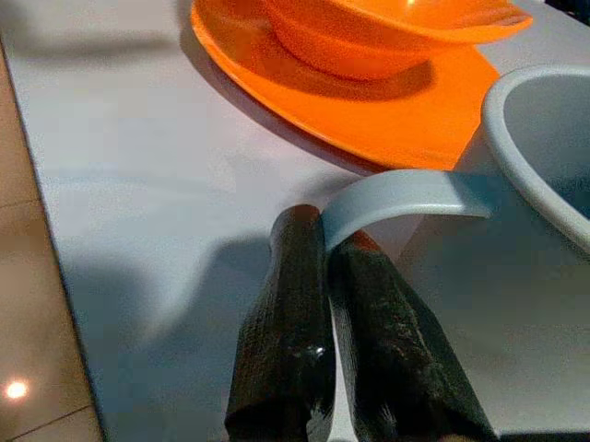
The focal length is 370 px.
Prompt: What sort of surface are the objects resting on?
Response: A smooth, whitish tabletop

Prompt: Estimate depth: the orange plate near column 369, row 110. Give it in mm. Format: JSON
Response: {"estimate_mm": 221}

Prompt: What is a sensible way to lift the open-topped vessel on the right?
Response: Grip it firmly by its side handle and keep it upright.

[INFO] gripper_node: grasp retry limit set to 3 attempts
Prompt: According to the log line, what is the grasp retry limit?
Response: The grasp retry limit is 3 attempts.

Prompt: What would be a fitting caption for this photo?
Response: A black two-fingered gripper closes in on the handle of a grey cup-like container beside an orange bowl and plate.

